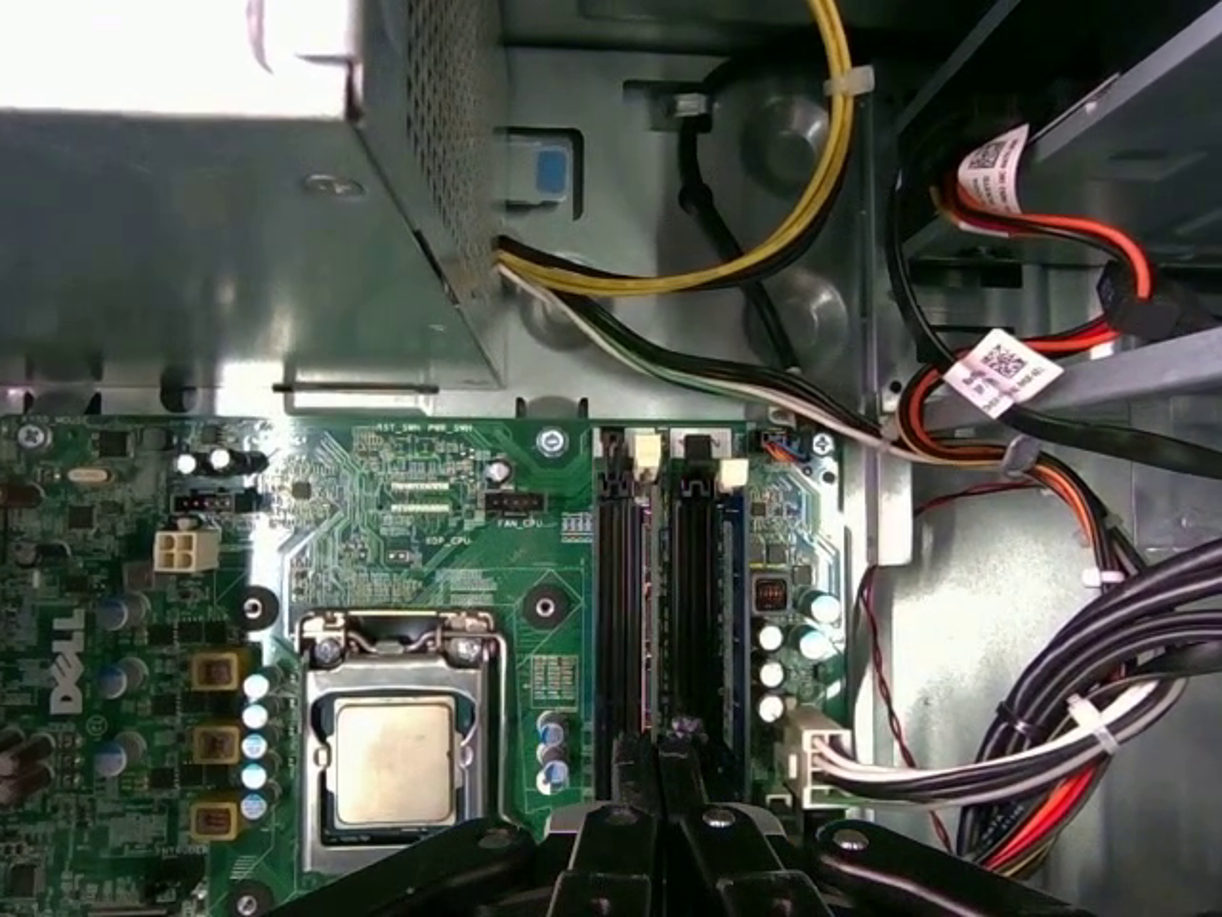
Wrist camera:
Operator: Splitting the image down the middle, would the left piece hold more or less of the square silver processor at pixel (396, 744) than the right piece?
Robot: more
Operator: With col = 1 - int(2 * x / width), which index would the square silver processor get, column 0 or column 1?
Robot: column 1
